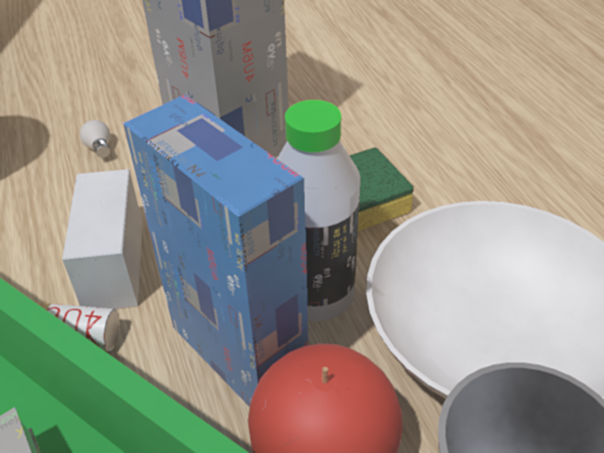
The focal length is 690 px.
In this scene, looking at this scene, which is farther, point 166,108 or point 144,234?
point 144,234

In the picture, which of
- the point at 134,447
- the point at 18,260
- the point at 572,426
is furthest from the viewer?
the point at 18,260

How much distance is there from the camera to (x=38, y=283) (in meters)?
0.473

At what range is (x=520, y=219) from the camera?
0.460 meters

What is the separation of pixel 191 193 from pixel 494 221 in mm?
238

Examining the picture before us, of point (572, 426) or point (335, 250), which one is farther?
point (335, 250)

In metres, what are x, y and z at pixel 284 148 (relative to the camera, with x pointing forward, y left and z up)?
(0.380, 0.010, 0.043)

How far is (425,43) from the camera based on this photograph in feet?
2.288

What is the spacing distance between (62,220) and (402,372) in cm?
27.9

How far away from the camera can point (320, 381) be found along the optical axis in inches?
12.85

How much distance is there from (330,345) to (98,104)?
0.385m

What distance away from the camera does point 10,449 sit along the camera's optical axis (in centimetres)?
33.5

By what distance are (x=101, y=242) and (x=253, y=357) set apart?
13.7 cm

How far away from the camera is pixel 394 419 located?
33.2 cm

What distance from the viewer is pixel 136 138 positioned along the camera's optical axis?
0.327 metres

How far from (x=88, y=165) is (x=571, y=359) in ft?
1.289

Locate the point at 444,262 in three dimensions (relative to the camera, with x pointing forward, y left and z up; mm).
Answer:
(461, -96, -24)

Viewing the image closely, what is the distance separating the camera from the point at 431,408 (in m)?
0.397

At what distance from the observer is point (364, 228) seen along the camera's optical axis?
505 mm

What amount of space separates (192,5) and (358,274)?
0.211 metres

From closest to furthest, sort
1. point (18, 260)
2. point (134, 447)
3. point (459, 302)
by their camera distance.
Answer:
point (134, 447), point (459, 302), point (18, 260)

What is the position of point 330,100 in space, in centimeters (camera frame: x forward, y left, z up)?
(62.7, -2.6, 11.5)

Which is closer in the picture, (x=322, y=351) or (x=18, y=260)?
(x=322, y=351)
